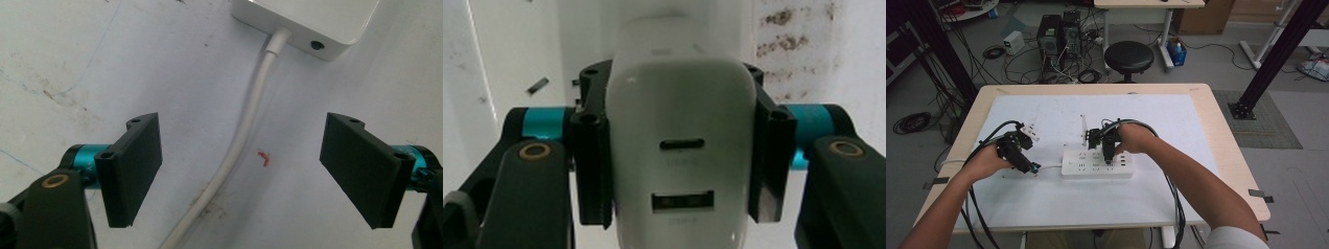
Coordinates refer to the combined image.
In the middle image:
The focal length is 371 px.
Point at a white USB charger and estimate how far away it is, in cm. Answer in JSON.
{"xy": [677, 162], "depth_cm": 8.3}
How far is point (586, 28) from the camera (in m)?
0.111
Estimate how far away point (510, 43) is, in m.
0.110
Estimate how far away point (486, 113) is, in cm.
14.6
